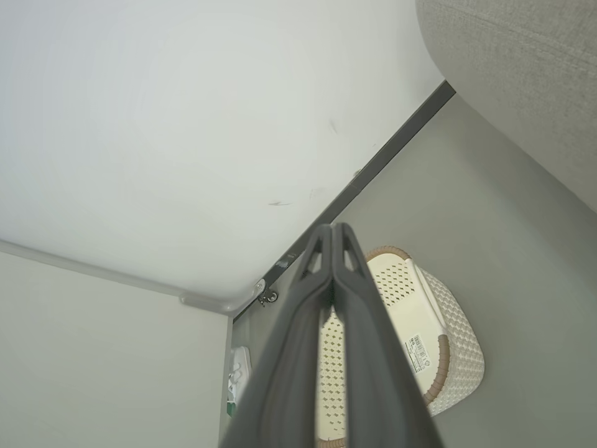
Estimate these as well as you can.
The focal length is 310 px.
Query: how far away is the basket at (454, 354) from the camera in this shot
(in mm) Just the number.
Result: 331
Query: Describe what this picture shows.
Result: A grey gripper points toward a cream basket with brown handles lying on a grey floor near a white wall, with a rounded grey fabric-like object at the upper right.
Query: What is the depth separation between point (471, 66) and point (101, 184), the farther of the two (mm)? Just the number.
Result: 442
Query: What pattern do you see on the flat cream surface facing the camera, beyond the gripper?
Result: It has rows of small holes with a plain patch that carries a printed label.
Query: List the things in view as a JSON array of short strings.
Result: ["grey gripper", "cream basket with brown handles", "white wall", "dark strip along the base of the wall", "grey floor", "rounded grey fabric-like object", "white and green item"]
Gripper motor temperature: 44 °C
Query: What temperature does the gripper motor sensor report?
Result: 44 °C
